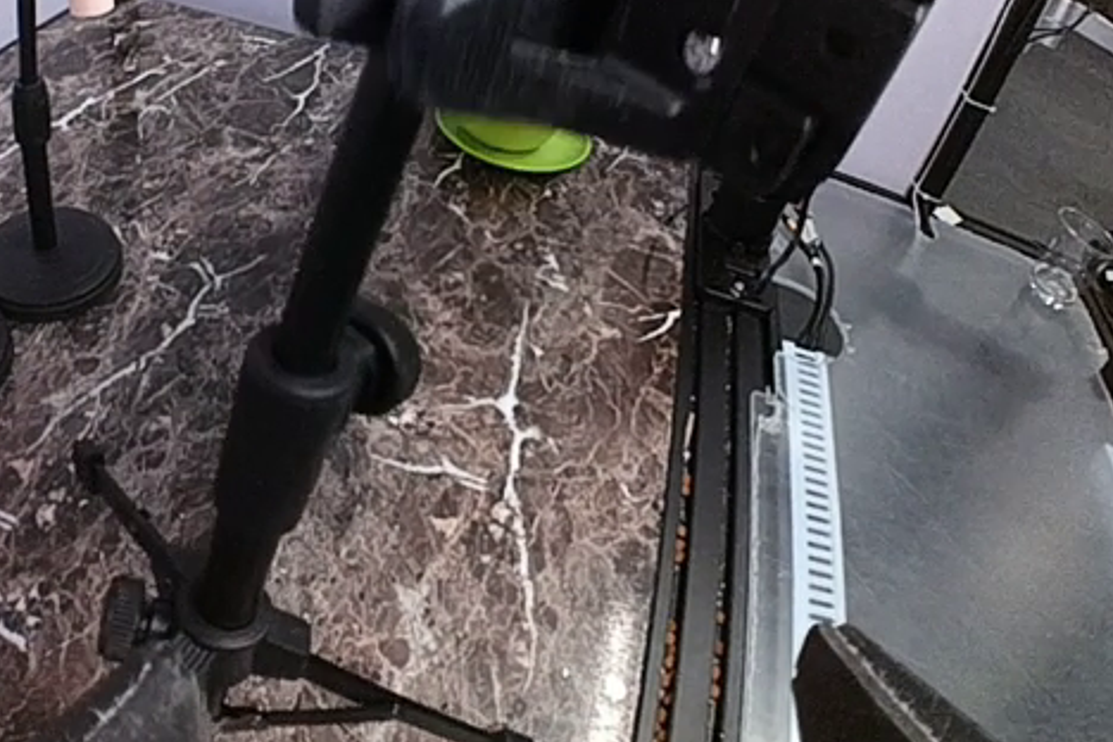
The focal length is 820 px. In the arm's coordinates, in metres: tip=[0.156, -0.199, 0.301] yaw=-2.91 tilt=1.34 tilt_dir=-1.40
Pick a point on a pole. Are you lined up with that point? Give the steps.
Pole: pixel (327, 298)
Spot straight below the gripper: below the picture
Gap right in the picture ≈ -0.029 m
Gap up in the picture ≈ 0.051 m
Picture right, in the arm's axes = (cos(yaw), sin(yaw)) = (cos(-2.91), sin(-2.91)) = (-0.973, -0.230)
Picture up, in the arm's axes = (-sin(yaw), cos(yaw)) = (0.230, -0.973)
Move = gap right * picture right + gap up * picture up = -0.029 * (-0.973, -0.230) + 0.051 * (0.230, -0.973) = (0.040, -0.043) m
New position = tip + move = (0.156, -0.199) + (0.040, -0.043) = (0.196, -0.242) m
Length of the move = sqrt(0.040^2 + (-0.043)^2) = 0.059 m
Lined up (within 0.02 m)? 0.059 >= 0.02, so no
